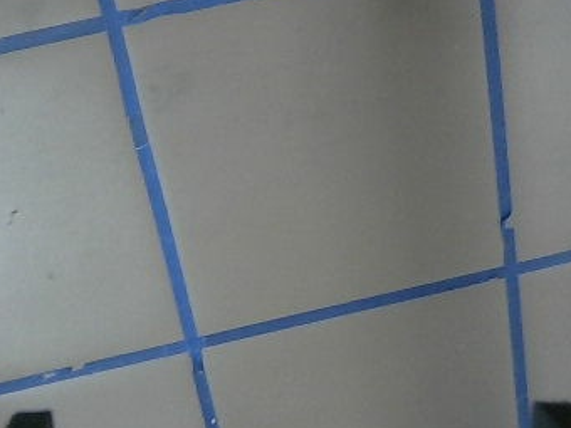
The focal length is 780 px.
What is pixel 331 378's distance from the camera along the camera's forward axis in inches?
23.59

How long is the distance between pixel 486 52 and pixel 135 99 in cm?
23.0

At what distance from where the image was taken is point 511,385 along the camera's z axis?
0.629 meters

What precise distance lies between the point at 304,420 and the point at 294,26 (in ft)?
0.989

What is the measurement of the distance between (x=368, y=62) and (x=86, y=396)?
0.311 meters

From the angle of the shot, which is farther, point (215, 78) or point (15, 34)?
point (215, 78)

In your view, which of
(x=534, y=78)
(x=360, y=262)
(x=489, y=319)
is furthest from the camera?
(x=489, y=319)

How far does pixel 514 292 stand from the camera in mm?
594

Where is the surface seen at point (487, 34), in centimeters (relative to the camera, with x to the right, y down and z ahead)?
(13.1, -11.7, 50.9)

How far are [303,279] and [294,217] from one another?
0.160 ft

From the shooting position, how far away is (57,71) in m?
0.472

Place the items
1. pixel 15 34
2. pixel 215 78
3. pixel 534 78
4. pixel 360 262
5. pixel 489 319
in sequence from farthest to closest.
pixel 489 319, pixel 360 262, pixel 534 78, pixel 215 78, pixel 15 34

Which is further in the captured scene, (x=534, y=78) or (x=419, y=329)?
(x=419, y=329)

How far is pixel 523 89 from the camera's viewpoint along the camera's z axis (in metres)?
0.529

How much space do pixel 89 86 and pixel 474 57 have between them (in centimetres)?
25.0

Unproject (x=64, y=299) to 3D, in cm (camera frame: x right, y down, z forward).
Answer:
(-15.2, 5.9, 53.6)

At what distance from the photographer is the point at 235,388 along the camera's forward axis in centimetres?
58.9

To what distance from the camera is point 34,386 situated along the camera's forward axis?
0.561 m

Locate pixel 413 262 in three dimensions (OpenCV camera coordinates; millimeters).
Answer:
(91, 34, 570)

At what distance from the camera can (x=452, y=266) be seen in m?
0.577

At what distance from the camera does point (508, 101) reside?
531 mm

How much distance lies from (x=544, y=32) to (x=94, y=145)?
0.992 feet

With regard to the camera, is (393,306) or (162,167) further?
(393,306)
